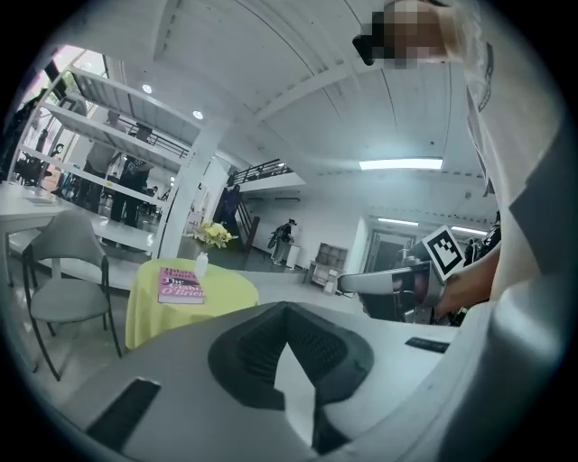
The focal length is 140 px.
Give the pixel coordinates of the flowers. -> x=215, y=235
